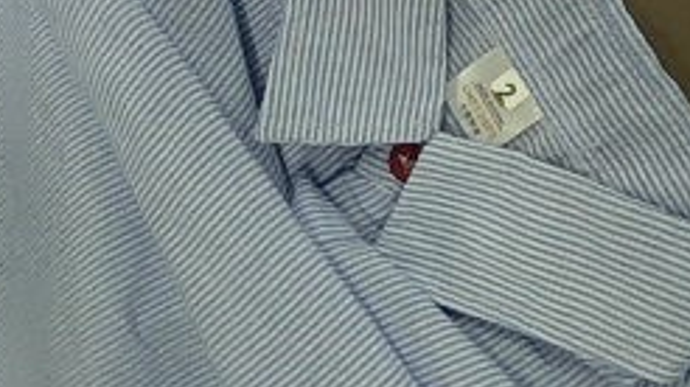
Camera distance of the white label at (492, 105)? About 38.1 centimetres.
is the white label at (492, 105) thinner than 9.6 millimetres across Nope.
